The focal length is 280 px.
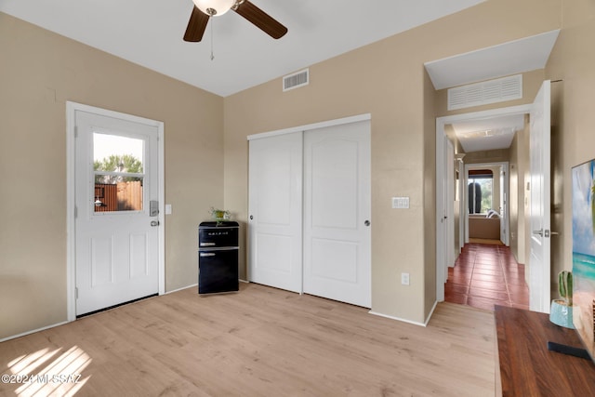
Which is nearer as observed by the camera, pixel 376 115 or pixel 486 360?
pixel 486 360

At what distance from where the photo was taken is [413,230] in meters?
2.72

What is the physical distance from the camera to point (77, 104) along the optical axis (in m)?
2.87

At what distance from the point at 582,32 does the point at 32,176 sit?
4.39m

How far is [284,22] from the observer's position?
2.59 metres

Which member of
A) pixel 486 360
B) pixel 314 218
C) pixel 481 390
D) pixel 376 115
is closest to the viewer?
pixel 481 390

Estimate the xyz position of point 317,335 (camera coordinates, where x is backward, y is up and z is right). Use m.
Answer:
(-2.51, -1.23, 0.18)

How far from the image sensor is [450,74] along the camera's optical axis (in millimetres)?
2891

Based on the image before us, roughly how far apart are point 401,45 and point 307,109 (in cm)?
122

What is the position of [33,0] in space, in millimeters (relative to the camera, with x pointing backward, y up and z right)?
(-2295, 1632, -2179)

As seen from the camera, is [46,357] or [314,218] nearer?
[46,357]

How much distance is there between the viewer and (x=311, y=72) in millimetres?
3410

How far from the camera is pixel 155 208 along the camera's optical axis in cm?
354

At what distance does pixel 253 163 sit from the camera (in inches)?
160

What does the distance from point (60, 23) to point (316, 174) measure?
292 cm

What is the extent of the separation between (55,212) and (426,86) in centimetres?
387

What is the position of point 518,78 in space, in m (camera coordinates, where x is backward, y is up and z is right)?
(-2.82, 1.21, 2.24)

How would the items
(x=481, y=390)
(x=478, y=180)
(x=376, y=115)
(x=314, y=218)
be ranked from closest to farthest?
(x=481, y=390) → (x=376, y=115) → (x=314, y=218) → (x=478, y=180)

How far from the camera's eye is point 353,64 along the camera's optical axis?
3092mm

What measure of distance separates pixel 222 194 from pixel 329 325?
8.53ft

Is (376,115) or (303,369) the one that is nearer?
(303,369)

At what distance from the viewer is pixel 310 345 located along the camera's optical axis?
234 cm

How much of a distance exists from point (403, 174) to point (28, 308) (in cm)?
375
